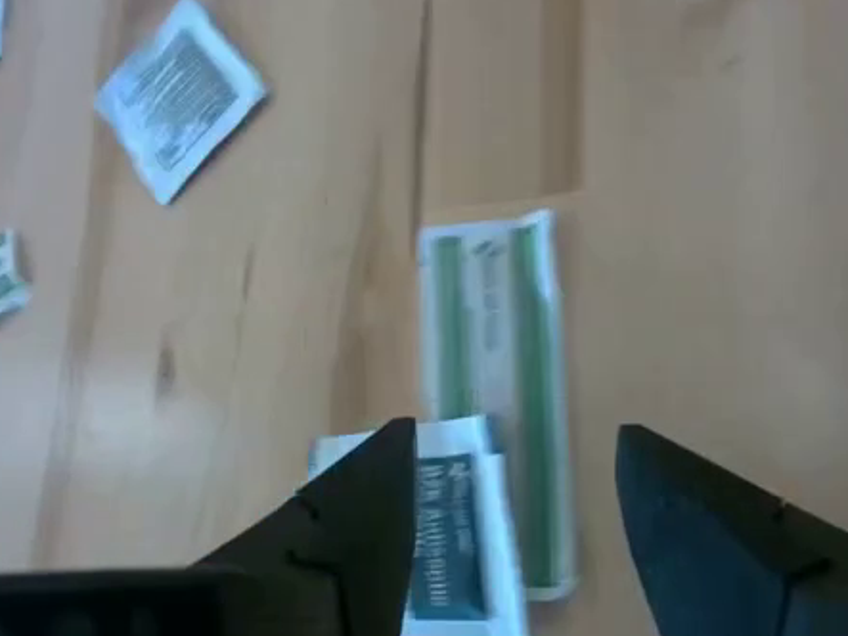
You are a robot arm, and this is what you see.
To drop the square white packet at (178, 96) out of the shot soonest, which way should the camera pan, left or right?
Right
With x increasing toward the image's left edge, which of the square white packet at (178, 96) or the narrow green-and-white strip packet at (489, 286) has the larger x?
The square white packet
